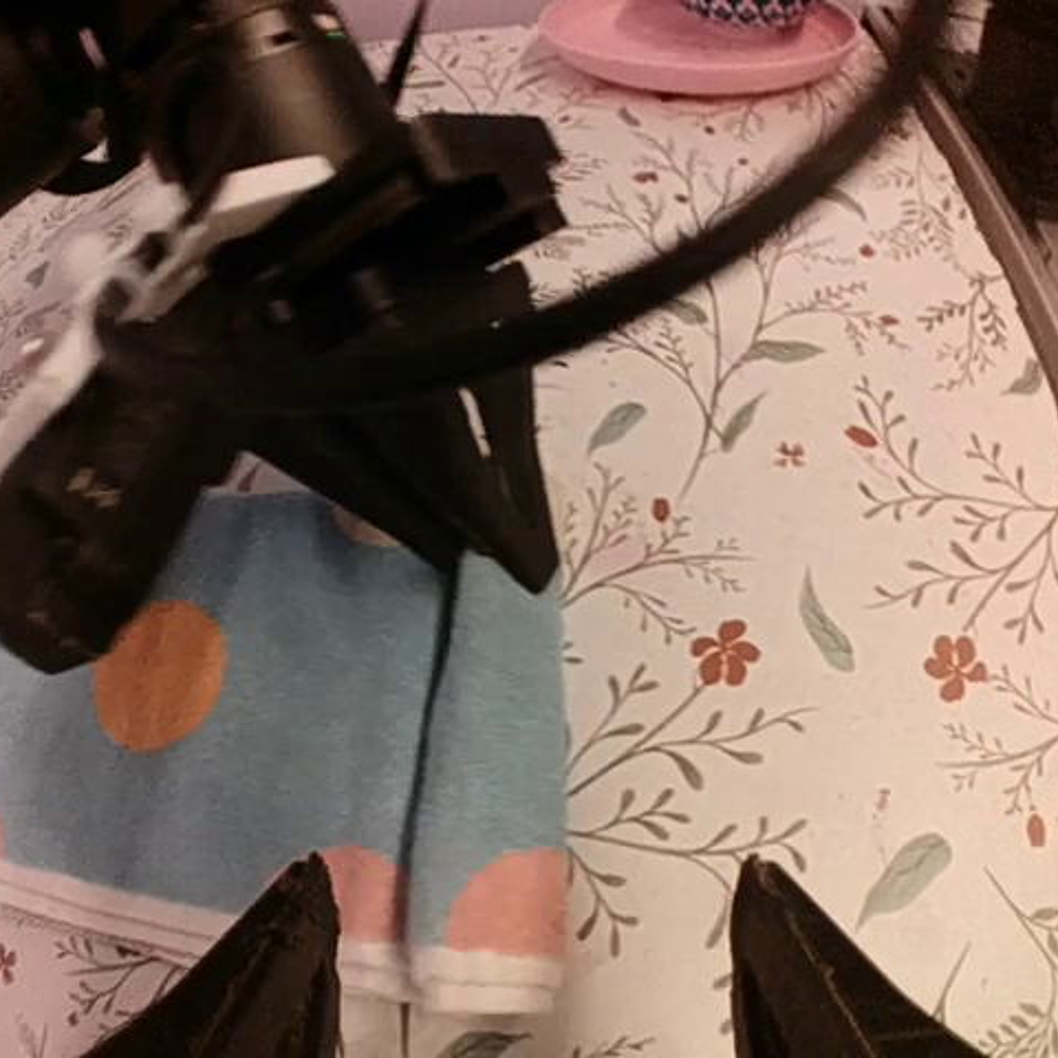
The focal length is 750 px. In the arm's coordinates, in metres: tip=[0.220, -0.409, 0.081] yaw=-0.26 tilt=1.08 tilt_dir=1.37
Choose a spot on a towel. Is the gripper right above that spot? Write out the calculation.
Towel: pixel (309, 693)
Where the gripper would land: (564, 931)
Gap right in the image ≈ -0.064 m
Gap up in the image ≈ 0.059 m
Image right, in the arm's axes = (cos(yaw), sin(yaw)) = (cos(-0.26), sin(-0.26)) = (0.966, -0.257)
Image up, in the arm's axes = (-sin(yaw), cos(yaw)) = (0.257, 0.966)
Move = gap right × image right + gap up × image up = -0.064 × (0.966, -0.257) + 0.059 × (0.257, 0.966) = (-0.047, 0.073) m
New position = tip + move = (0.220, -0.409) + (-0.047, 0.073) = (0.173, -0.336) m
Distance to move = √((-0.047)² + 0.073²) = 0.087 m
Lined up (within 0.02 m)? 0.087 ≥ 0.02, so no
